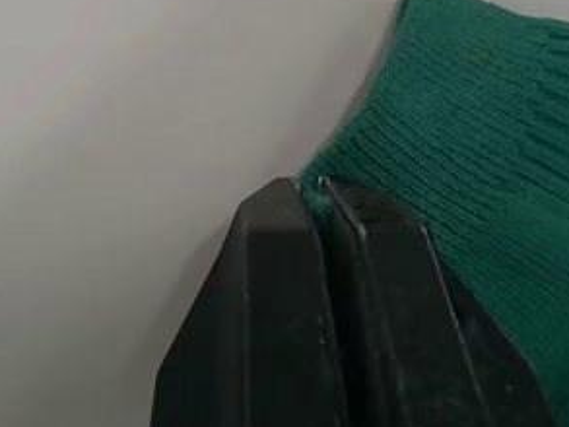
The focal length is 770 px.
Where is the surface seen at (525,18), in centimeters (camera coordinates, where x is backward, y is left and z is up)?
(-10.6, -3.3, 2.7)

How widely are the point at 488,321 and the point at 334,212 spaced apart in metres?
0.02

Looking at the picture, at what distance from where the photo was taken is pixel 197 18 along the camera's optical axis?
107 mm

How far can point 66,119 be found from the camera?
0.10m

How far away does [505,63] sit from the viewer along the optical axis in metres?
0.10

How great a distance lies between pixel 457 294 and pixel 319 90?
0.05m

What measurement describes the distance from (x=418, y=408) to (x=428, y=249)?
18mm

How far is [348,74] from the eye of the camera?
11.4 cm

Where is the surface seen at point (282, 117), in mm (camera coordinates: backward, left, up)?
(-110, 0, 14)

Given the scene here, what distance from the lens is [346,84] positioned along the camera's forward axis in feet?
0.37

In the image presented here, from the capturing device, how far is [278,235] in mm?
73

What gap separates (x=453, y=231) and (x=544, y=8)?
0.05m

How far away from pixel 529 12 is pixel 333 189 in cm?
6.0

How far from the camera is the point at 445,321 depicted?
67mm

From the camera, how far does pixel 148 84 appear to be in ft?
0.34

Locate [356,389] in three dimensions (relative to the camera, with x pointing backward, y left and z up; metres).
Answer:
(-0.066, -0.006, -0.014)

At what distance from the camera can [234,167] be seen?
107 millimetres
